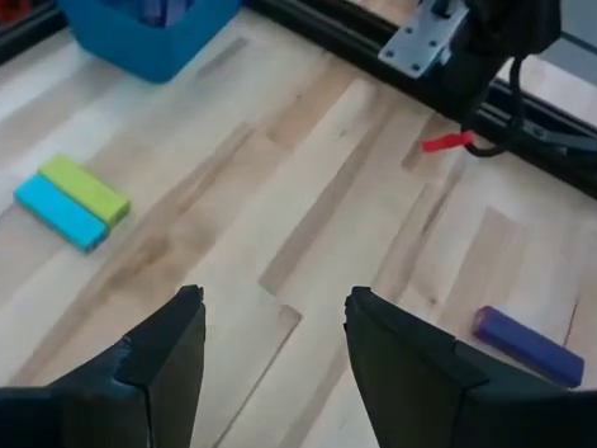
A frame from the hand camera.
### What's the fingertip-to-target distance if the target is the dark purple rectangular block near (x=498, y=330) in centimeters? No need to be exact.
Roughly 27cm

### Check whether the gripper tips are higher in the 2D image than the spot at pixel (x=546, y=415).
Yes

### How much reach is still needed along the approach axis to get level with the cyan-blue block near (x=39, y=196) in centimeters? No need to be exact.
Roughly 20cm

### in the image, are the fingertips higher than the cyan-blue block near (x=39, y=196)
No

